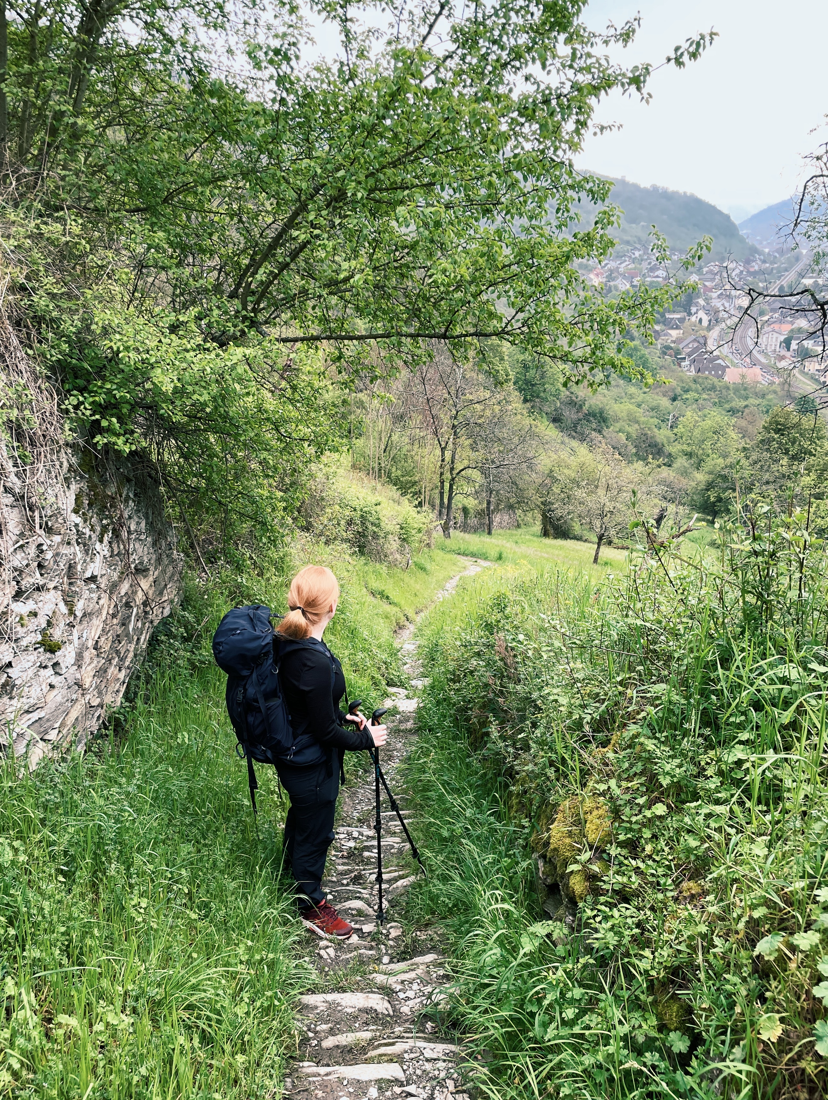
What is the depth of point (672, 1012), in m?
2.46
